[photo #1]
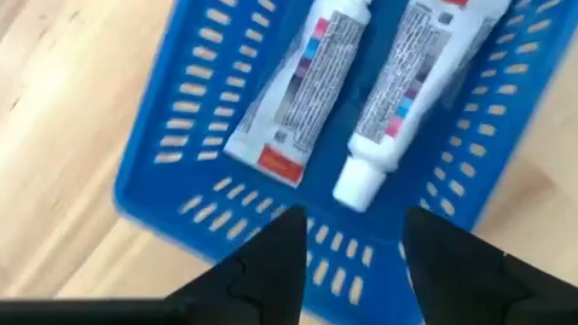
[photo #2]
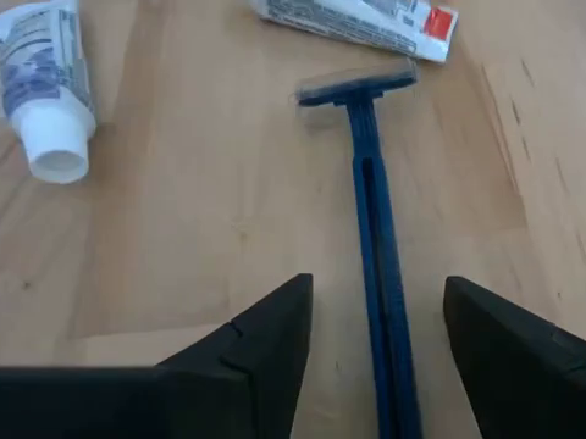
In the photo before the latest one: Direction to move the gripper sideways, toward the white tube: right.
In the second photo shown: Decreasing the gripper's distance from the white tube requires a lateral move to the left.
